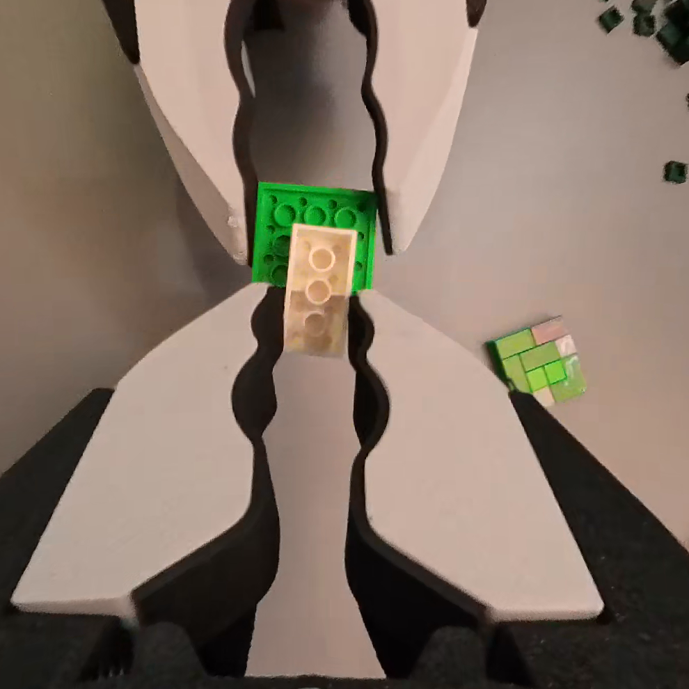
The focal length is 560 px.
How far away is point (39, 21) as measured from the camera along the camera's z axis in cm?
19.2

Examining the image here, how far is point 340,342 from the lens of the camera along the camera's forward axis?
0.137 meters

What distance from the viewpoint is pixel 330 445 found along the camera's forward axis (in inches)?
8.41

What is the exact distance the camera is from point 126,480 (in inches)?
2.99

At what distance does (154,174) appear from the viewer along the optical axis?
20.1 cm

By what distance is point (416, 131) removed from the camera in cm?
13.5

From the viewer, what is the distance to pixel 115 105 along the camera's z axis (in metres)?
0.198

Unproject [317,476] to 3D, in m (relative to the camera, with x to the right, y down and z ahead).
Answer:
(-0.011, 0.049, 0.212)

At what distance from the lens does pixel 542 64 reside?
236 millimetres

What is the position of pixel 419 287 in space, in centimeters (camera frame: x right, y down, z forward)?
(2.9, -2.3, 22.3)

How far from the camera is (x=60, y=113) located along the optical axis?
0.194 metres

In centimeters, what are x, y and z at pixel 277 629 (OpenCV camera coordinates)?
(-2.6, 10.5, 20.8)
